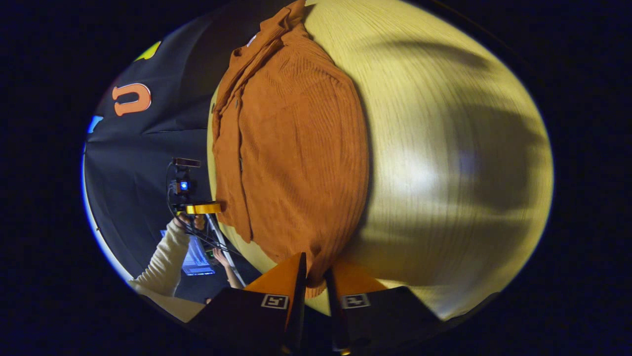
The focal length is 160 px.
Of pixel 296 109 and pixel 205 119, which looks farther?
pixel 205 119

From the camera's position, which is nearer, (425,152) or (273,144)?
(425,152)

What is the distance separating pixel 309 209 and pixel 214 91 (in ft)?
2.78

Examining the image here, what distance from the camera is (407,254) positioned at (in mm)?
86

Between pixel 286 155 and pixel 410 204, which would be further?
pixel 286 155

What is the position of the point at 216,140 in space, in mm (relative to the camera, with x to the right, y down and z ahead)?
(-297, -139, 380)

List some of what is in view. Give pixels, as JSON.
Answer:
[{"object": "lit blue screen", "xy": [196, 260]}]

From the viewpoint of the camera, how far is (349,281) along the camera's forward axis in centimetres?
8.0

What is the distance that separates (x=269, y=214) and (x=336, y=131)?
141mm

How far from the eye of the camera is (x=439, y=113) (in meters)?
0.06

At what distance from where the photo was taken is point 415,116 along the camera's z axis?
74 millimetres

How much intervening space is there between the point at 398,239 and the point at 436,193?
1.74 inches

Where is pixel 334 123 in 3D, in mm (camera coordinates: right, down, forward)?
(13, -48, 107)

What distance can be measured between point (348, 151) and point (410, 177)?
0.04m

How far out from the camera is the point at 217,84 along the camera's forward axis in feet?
1.61

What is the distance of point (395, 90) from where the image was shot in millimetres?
77

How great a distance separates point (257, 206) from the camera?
8.32 inches

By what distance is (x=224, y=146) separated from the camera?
1.027 feet
